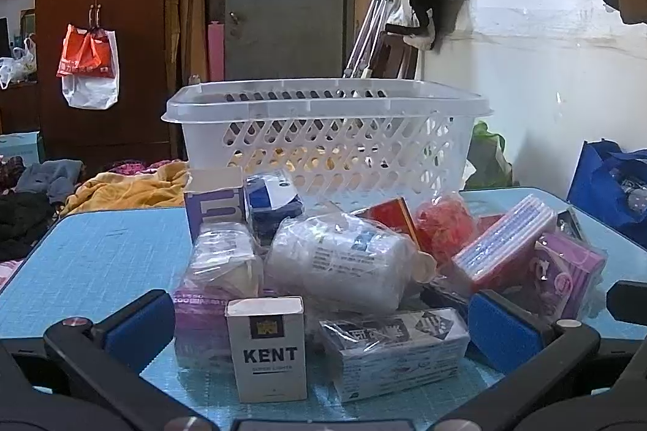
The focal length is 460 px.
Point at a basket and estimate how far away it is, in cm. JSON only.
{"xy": [353, 144], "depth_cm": 37.6}
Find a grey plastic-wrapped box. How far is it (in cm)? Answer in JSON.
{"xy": [377, 356], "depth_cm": 21.5}
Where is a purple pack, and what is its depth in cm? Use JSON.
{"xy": [564, 265], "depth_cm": 24.1}
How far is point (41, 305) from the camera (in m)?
0.29
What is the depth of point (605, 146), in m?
0.79
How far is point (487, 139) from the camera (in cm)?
98.8
